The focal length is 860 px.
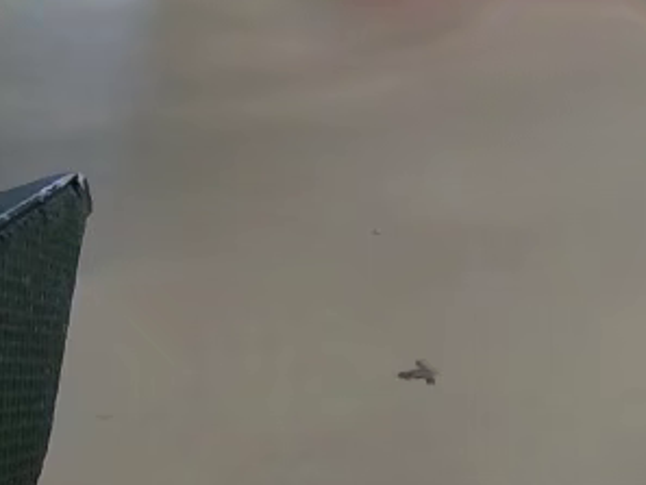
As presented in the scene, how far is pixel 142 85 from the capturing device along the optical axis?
0.315 metres

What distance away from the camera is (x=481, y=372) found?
0.199m

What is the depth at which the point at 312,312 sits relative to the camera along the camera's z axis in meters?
0.219

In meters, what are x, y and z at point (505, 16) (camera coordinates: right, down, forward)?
(0.078, -0.096, 0.357)

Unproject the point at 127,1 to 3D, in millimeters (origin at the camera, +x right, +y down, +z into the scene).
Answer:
(-88, -108, 376)

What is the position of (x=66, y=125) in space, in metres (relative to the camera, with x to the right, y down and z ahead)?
(-0.089, -0.041, 0.296)

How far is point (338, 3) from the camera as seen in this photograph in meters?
0.370

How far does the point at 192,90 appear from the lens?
1.029ft

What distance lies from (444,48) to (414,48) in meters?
0.012

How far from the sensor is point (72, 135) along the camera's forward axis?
291 mm

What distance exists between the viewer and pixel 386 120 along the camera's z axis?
29.2 cm

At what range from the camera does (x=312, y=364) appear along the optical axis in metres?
0.206

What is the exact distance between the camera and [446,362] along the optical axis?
203 mm
